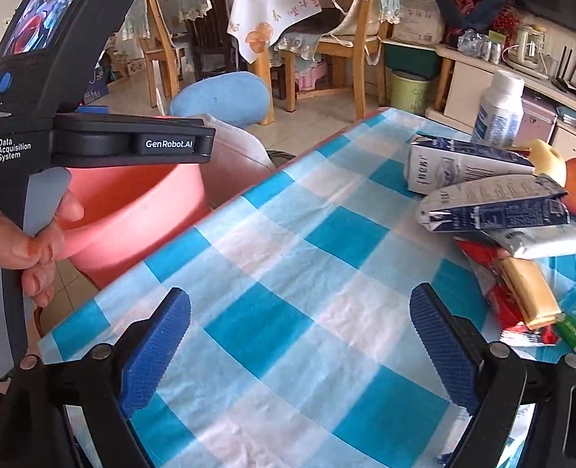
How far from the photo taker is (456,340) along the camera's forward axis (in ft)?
0.25

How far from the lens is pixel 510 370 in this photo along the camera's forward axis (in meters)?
0.06

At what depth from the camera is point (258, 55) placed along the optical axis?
1.14m

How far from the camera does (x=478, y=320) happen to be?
18.3 cm

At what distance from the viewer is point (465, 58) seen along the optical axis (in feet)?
3.05

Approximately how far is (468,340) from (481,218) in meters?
0.17

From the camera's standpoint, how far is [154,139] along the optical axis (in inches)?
4.66

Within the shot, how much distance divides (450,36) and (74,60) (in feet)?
4.87

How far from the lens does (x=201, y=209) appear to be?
0.31 m

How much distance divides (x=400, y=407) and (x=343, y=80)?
6.419 feet

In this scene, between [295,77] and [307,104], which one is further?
[307,104]

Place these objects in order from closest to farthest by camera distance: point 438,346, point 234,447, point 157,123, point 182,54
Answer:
point 438,346
point 157,123
point 234,447
point 182,54

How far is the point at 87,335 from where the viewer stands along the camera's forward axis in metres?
0.19

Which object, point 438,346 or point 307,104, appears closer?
point 438,346

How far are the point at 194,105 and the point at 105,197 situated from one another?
286 mm

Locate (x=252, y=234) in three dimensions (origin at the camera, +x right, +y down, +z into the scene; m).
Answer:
(-0.031, 0.001, 0.259)

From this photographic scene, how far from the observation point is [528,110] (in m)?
0.84

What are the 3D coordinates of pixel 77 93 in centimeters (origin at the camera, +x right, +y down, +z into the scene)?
(-8.8, -5.5, 8.8)

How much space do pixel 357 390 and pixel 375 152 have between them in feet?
0.92

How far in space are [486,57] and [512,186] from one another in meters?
1.16

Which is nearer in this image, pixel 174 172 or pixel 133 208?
pixel 133 208

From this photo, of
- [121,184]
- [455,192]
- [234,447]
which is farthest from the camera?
[121,184]

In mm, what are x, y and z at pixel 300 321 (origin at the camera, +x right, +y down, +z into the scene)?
(8, 61, 199)
